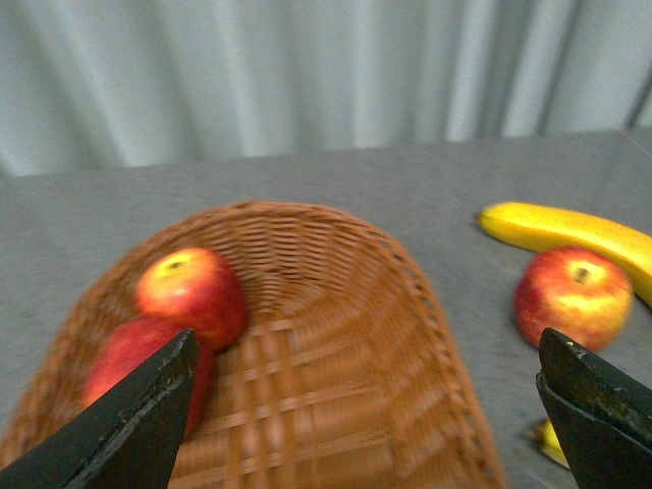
In a NumPy image array indexed as img[row, col] with row 0 at the top, is the row index of the long curved yellow banana near (531, 226) smaller than that of the red apple near (137, 338)? yes
Reading this photo right to left, which comes first, the red apple near (137, 338) or the long curved yellow banana near (531, 226)? the long curved yellow banana
To tow the red apple near (137, 338) closer to the centre of the photo, which side of it should the rope be tied to, right or left? right
